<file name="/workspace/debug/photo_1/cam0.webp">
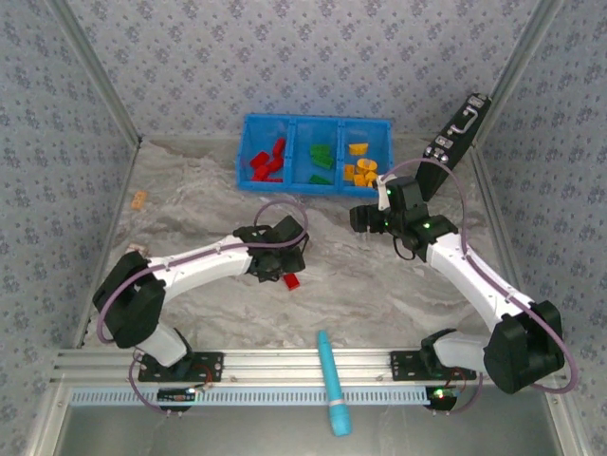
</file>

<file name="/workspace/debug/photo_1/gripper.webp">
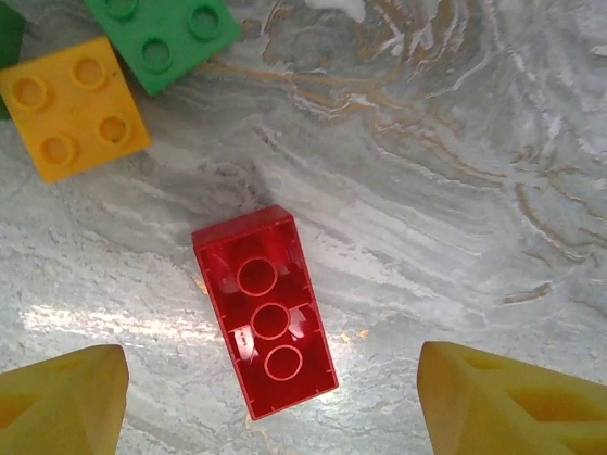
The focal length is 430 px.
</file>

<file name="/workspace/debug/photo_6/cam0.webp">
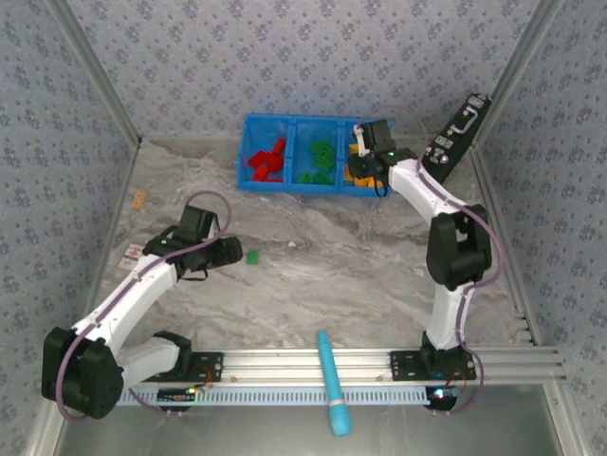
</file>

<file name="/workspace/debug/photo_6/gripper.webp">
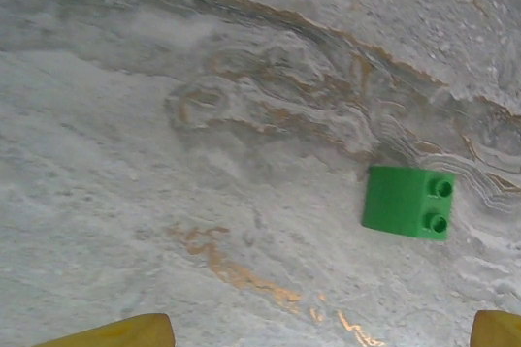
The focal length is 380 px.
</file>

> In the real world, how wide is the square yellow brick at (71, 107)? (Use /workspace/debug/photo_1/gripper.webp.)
3.1 centimetres
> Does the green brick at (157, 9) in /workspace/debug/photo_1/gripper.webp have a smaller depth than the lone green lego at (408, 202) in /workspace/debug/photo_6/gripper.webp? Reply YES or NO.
YES
